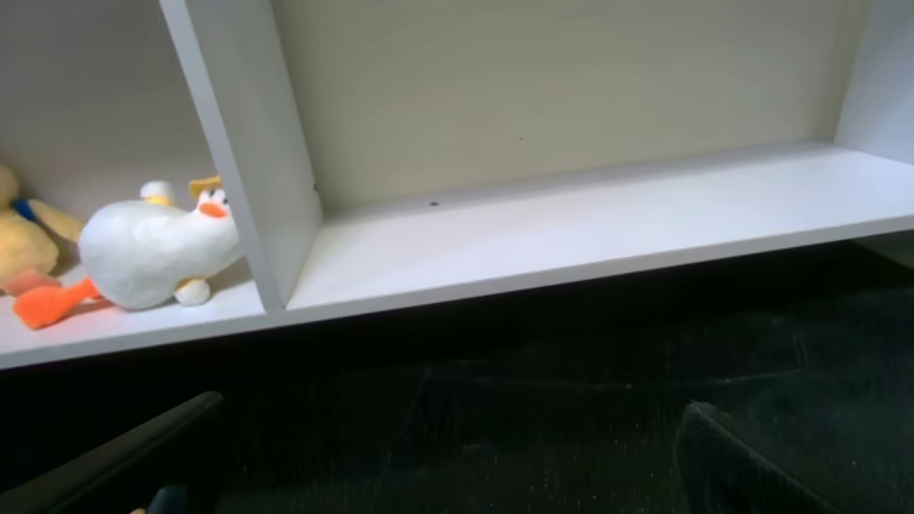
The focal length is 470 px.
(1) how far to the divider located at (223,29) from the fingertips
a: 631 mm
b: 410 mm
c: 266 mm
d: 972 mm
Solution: c
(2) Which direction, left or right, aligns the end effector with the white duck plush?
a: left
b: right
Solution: a
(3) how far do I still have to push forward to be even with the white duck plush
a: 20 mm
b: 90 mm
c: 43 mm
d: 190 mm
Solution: d
